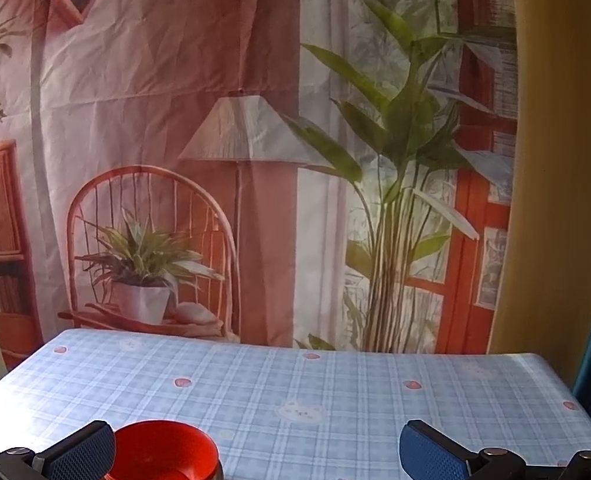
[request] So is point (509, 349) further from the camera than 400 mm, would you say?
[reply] yes
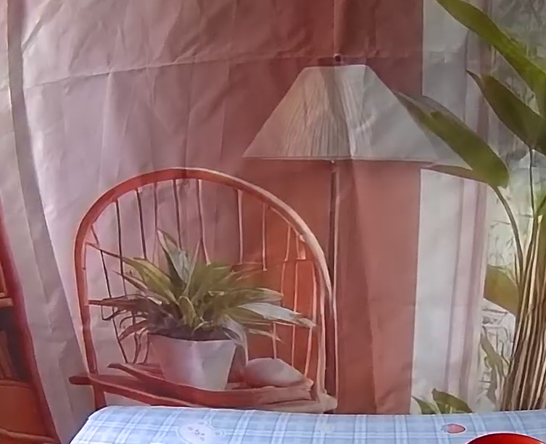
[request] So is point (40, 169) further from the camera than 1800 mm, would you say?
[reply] no
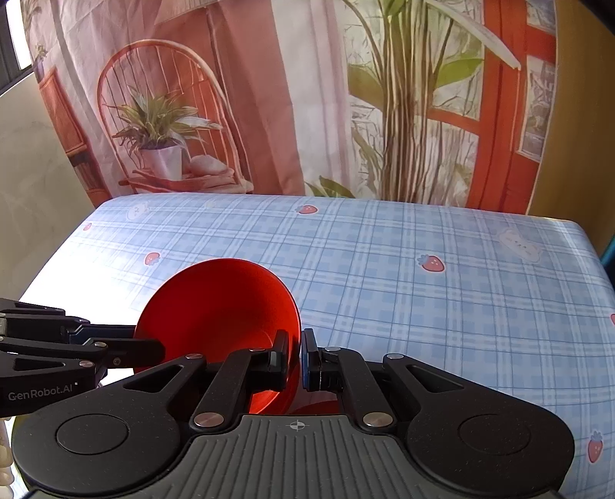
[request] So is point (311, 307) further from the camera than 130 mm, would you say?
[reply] yes
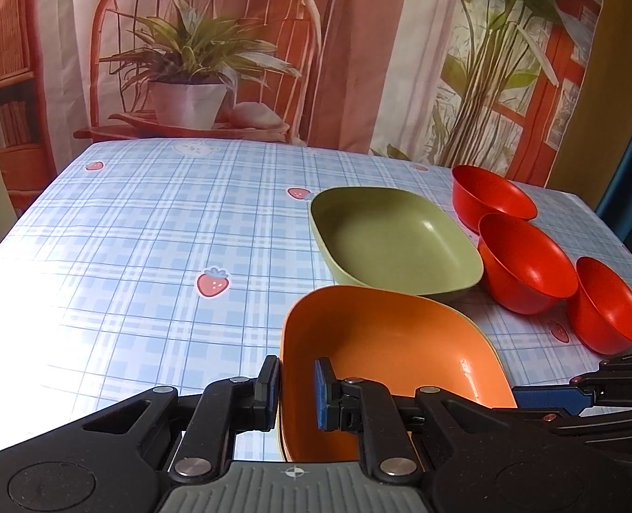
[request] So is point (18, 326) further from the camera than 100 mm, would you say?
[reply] yes
